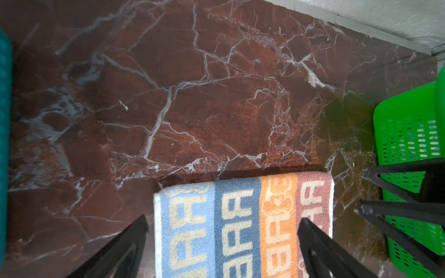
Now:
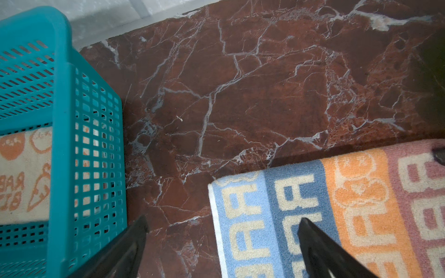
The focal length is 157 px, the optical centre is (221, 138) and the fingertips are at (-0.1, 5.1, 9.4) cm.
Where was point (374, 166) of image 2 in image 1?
[290, 186]
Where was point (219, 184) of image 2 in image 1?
[168, 195]
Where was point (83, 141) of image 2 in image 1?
out of view
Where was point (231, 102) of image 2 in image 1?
[193, 104]
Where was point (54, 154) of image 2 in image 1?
out of view
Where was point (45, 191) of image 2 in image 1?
out of view
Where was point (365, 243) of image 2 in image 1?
[274, 241]
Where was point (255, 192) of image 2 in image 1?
[203, 203]
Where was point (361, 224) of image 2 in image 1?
[274, 227]
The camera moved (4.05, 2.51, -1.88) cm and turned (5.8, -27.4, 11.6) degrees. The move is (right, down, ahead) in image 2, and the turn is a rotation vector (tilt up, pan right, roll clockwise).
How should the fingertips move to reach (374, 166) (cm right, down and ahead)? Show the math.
Match in image 1: (290, 186)
Lens distortion: small
Corrected for the turn = (290, 186) rotated by (-5.8, 27.4, -11.6) degrees = (441, 200)
Parallax in x = 441 - 374 = 67 px
Pixels from centre = 441 - 221 = 220 px
Depth = (focal length * move right - pixels from centre * move ahead) / parallax = (157 * 4.05 - 220 * (-1.88)) / 67 = (635.85 - (-413.6)) / 67 = 1049.45 / 67 = 15.7 cm
Right of the camera: about 15.4 cm
Down from the camera: about 2.6 cm
Offset = (right, down, depth) - fingertips = (15.4, 2.6, 15.7) - (-0.1, 5.1, 9.4) = (15.5, -2.5, 6.3) cm
Would closing now pinch that exact spot? no
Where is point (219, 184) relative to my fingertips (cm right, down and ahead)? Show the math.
Match in image 1: (168, 195)
Lens distortion: small
Corrected for the turn = (168, 195) rotated by (-5.8, 27.4, -11.6) degrees = (259, 214)
Parallax in x = 259 - 219 = 40 px
Pixels from centre = 259 - 221 = 38 px
Depth = (focal length * move right - pixels from centre * move ahead) / parallax = (157 * 4.05 - 38 * (-1.88)) / 40 = (635.85 - (-71.44)) / 40 = 707.29 / 40 = 17.7 cm
Right of the camera: about -0.2 cm
Down from the camera: about 4.9 cm
Offset = (right, down, depth) - fingertips = (-0.2, 4.9, 17.7) - (-0.1, 5.1, 9.4) = (-0.1, -0.2, 8.3) cm
Would closing now pinch that exact spot? no
